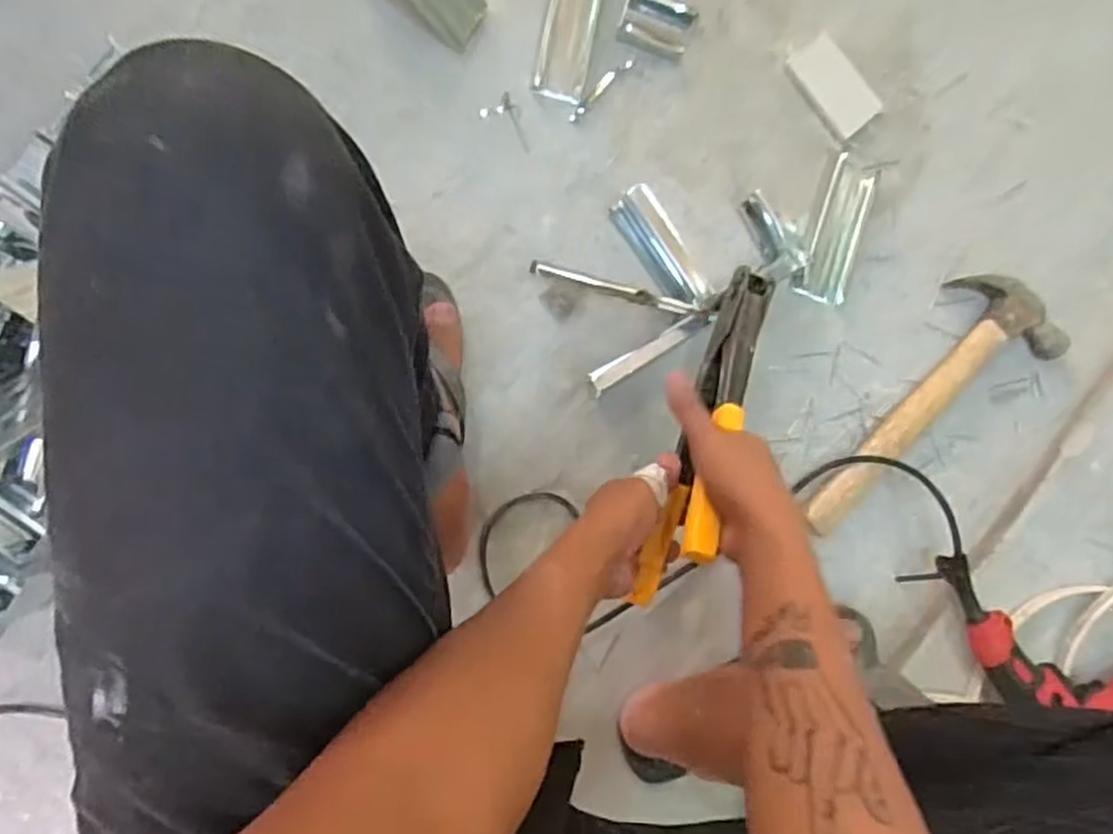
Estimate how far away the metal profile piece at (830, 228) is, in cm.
73.2
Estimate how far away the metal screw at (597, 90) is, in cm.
71.5
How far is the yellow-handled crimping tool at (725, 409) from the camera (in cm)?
56.2
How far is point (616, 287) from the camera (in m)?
0.644
